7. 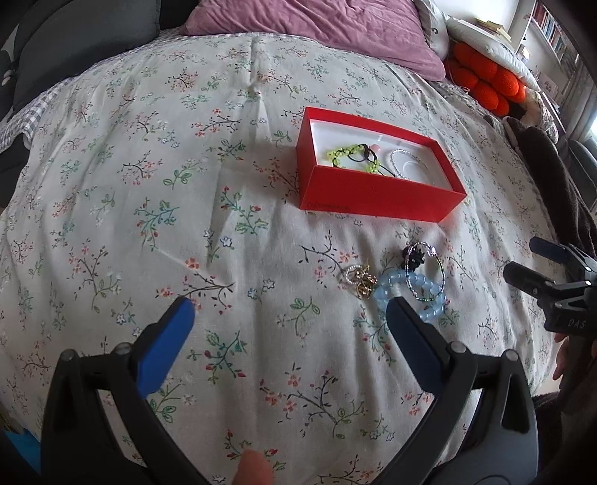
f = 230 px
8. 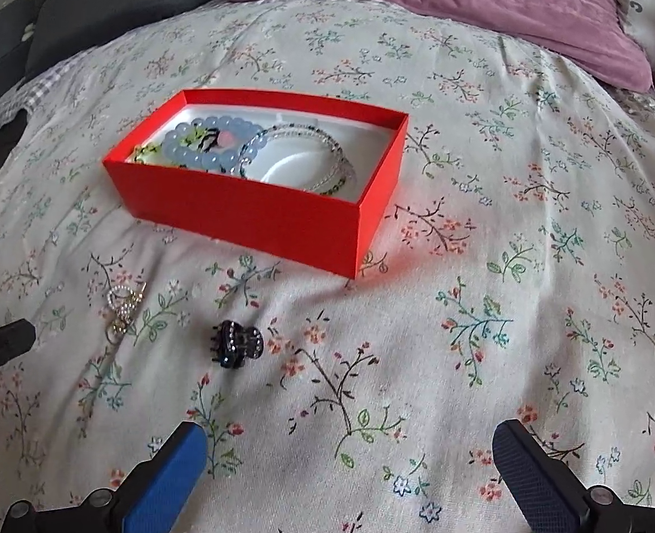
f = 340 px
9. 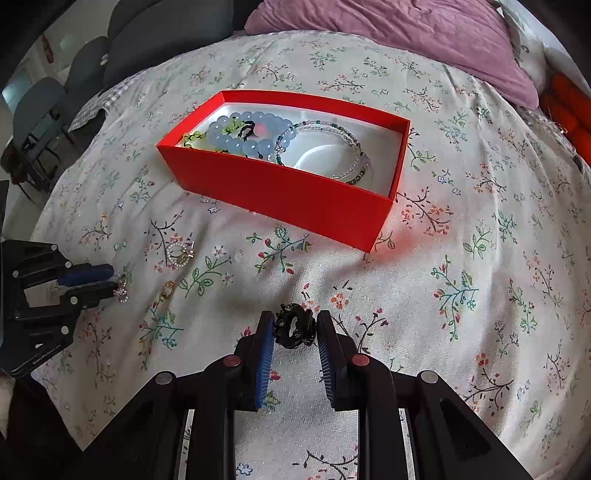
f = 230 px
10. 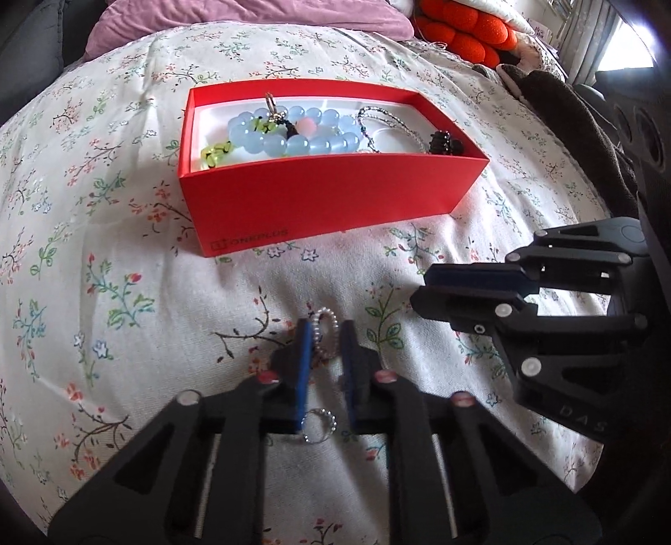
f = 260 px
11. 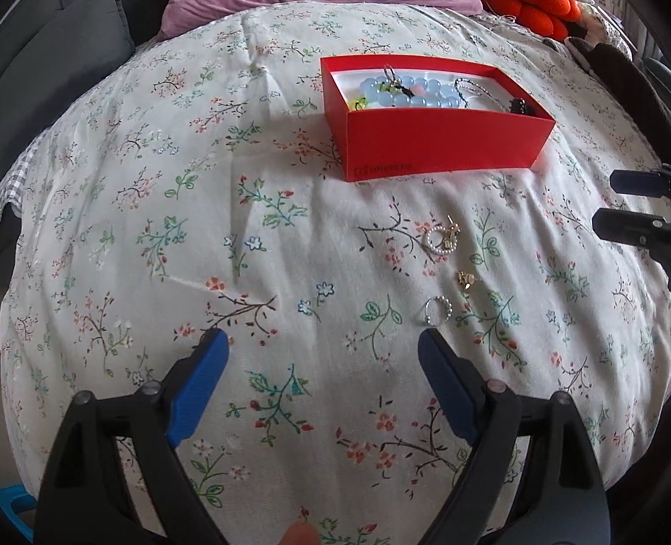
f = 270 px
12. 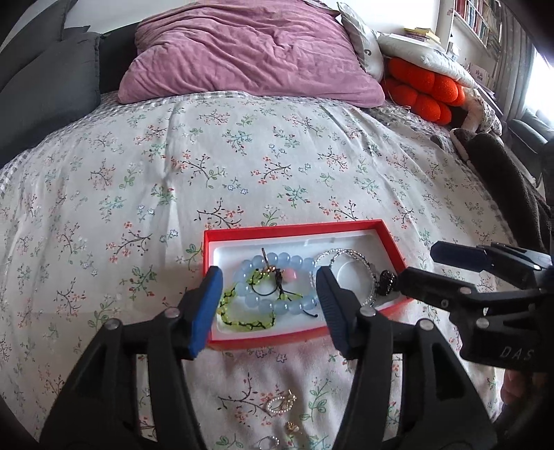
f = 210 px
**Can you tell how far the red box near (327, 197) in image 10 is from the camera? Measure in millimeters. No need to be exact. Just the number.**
119

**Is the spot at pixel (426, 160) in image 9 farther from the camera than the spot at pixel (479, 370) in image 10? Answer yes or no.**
yes

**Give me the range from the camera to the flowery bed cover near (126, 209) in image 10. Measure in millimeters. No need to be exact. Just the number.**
121

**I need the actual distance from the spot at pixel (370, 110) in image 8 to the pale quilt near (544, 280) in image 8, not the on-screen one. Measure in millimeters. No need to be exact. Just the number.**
151

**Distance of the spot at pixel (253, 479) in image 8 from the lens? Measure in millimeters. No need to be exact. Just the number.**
125

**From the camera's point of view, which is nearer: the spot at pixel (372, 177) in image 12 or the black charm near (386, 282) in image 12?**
black charm near (386, 282) in image 12

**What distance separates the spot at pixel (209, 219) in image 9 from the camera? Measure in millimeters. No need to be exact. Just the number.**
167

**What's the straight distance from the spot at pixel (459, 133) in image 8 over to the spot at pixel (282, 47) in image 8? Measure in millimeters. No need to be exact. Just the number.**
228

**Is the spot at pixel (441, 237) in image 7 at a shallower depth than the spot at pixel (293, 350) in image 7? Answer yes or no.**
no

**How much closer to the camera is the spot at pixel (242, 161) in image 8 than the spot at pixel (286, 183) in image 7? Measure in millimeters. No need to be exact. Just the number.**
32

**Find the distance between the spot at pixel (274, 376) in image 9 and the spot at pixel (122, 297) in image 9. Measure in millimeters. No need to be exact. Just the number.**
141

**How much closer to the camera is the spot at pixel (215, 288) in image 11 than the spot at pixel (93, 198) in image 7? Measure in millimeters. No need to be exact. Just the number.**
40

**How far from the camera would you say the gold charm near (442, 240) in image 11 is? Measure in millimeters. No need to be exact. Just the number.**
152

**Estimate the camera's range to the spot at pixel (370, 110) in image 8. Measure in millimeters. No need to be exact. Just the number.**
199

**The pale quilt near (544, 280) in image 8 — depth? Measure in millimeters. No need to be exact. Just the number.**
183

